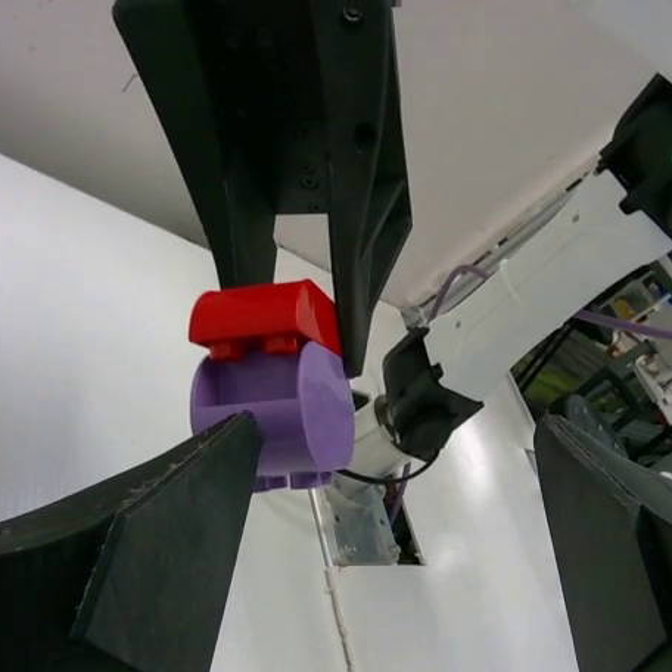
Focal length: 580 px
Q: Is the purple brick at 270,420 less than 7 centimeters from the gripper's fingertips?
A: Yep.
